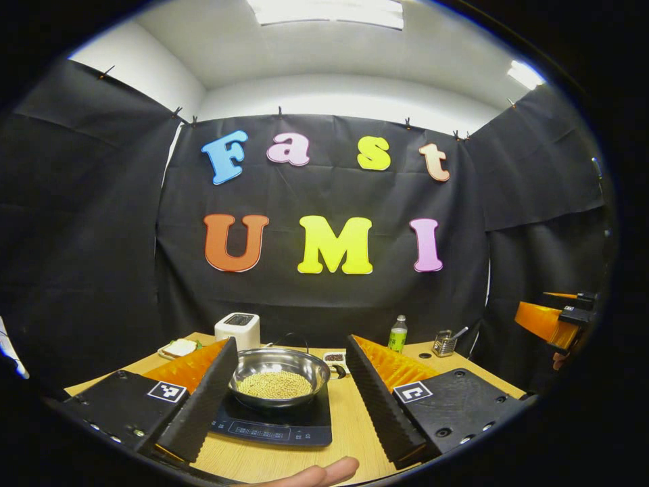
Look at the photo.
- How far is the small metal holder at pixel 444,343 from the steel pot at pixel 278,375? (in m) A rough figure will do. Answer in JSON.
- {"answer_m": 0.57}
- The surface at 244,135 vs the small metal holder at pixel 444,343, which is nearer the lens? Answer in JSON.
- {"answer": "small metal holder at pixel 444,343"}
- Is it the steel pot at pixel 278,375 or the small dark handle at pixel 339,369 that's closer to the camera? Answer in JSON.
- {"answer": "steel pot"}
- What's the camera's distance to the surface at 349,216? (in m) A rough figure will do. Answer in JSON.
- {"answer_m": 0.97}
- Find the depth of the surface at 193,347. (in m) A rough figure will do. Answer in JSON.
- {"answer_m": 0.54}
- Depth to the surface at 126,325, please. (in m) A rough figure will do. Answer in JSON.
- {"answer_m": 0.55}
